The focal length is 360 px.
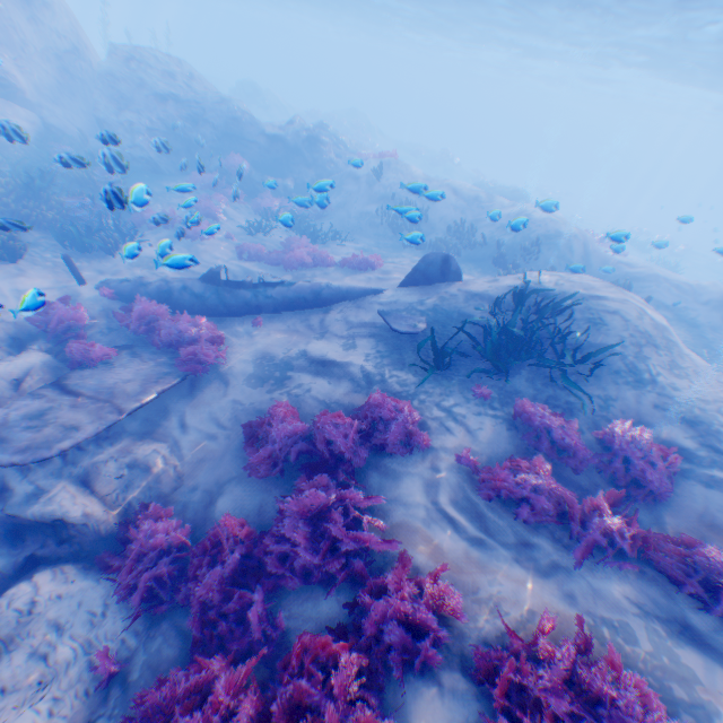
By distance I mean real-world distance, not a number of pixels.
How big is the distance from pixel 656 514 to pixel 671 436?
1706 millimetres

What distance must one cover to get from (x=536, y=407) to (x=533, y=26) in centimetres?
3658

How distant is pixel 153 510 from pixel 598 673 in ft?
20.9

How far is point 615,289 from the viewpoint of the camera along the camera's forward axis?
29.5 ft

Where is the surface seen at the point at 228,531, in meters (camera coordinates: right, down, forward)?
(-1.97, 2.53, 5.38)

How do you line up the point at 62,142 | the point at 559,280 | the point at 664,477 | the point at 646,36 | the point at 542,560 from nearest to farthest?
the point at 542,560 < the point at 664,477 < the point at 559,280 < the point at 62,142 < the point at 646,36

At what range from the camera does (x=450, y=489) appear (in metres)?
5.77

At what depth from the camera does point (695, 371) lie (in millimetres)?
7723

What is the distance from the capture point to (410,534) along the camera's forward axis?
5195 millimetres

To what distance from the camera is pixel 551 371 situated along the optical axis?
764cm

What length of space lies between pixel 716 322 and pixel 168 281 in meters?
19.1

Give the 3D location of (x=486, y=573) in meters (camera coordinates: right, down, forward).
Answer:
(1.66, 2.81, 4.80)

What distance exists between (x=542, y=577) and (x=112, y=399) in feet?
24.8

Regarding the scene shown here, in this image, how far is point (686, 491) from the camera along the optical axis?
5926 millimetres

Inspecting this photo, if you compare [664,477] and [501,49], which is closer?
[664,477]

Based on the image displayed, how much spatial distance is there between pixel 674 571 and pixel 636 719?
219cm

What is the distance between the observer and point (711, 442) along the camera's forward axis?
648cm

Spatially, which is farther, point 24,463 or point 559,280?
point 559,280

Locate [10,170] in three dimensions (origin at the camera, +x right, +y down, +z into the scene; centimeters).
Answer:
(-1434, -783, 1478)

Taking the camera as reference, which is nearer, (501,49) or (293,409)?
(293,409)

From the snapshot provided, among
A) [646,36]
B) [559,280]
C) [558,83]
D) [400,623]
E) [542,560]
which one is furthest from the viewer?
[558,83]

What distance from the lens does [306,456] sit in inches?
256

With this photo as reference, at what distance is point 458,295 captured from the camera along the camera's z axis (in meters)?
9.77
